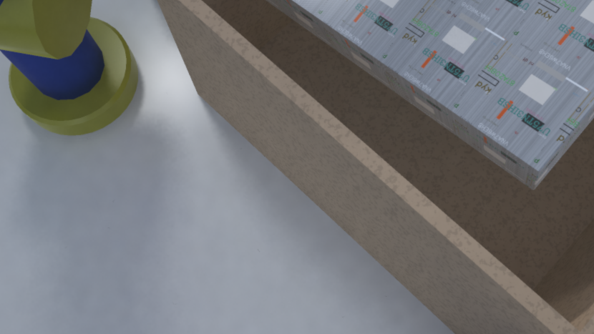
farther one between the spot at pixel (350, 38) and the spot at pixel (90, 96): the spot at pixel (90, 96)
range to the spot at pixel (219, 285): 60.2 cm
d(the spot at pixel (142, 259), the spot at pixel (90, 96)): 17.6 cm
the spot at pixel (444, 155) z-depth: 63.3 cm
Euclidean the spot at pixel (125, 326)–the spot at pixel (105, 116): 21.4 cm
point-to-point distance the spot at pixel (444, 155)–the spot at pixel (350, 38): 23.4 cm
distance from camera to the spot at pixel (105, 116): 63.9 cm
